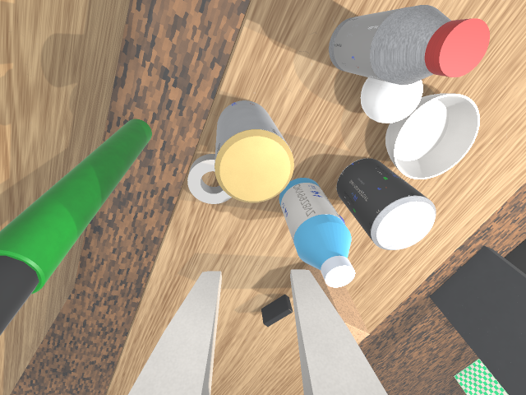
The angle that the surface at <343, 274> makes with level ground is 0 degrees.
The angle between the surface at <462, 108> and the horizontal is 76 degrees.
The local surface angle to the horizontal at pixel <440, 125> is 0 degrees.
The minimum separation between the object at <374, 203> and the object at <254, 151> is 115 millimetres.
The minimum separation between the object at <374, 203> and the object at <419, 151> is 6 millimetres.
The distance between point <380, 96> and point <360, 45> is 67 millimetres.
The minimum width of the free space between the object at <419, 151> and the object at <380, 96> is 5 millimetres.
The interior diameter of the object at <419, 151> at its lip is 102 millimetres.
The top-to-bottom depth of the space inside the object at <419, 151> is 35 millimetres.
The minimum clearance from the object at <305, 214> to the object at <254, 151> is 65 millimetres.
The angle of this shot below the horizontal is 58 degrees.
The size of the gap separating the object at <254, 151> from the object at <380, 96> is 101 millimetres.
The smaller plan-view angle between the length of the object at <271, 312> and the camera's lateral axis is 38 degrees.
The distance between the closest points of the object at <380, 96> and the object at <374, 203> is 56 millimetres.
